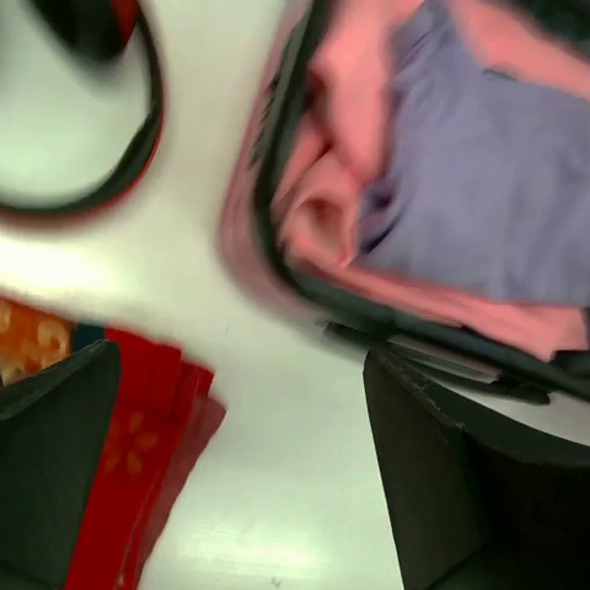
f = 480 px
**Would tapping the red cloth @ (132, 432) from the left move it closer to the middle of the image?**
Yes

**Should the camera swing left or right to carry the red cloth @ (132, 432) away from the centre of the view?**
Right

